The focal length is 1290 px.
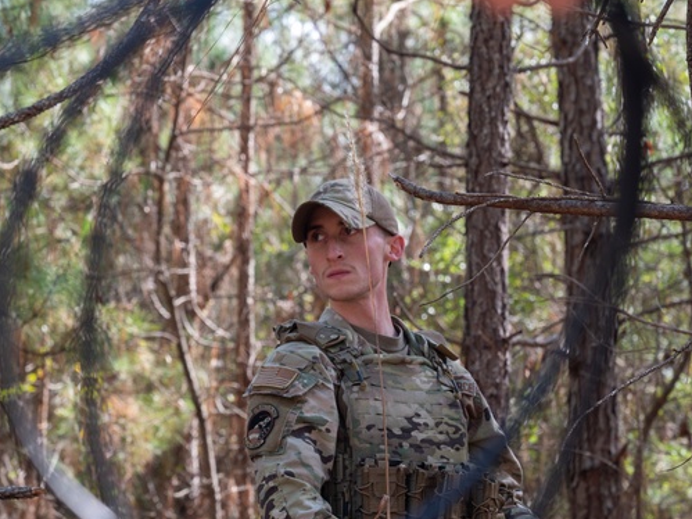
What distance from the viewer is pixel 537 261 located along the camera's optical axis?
27.3 feet

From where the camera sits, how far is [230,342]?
9.70 metres

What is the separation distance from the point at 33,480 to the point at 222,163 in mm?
2314

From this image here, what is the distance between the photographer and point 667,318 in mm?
7430

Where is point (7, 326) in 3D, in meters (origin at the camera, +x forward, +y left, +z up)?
(3.35, 0.88, -0.17)

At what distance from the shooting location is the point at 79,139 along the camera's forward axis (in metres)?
8.91

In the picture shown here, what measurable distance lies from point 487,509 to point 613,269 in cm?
74

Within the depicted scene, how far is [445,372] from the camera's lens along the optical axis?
3.51 m

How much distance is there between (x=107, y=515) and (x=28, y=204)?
0.89 m

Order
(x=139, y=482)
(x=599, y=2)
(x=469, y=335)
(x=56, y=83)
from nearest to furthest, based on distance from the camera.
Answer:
(x=599, y=2) < (x=469, y=335) < (x=56, y=83) < (x=139, y=482)

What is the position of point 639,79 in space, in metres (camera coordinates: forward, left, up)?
(2.70, -0.61, 0.37)

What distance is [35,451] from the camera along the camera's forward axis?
3.33 m

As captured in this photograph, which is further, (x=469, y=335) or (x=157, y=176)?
(x=157, y=176)

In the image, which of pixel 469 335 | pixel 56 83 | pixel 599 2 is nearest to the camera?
pixel 599 2

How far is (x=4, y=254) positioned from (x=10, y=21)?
14.3 ft

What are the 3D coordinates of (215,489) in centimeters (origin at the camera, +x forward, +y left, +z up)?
(795, 81, -142)

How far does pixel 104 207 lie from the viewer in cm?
320

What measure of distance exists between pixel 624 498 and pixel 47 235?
13.0ft

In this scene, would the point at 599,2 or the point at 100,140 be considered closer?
the point at 599,2

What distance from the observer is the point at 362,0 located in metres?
8.22

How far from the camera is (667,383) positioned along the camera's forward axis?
7003mm

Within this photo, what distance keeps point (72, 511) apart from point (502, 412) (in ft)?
8.39

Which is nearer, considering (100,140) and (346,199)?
(346,199)
